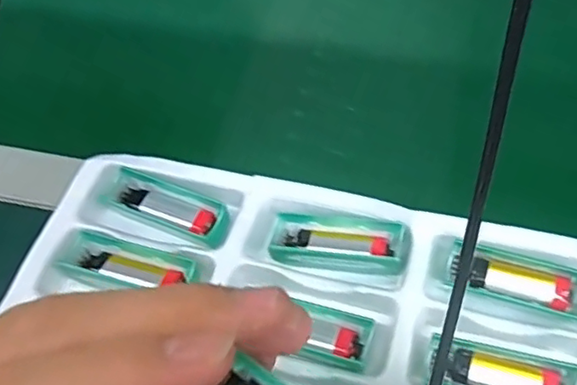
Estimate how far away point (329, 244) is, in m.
0.354
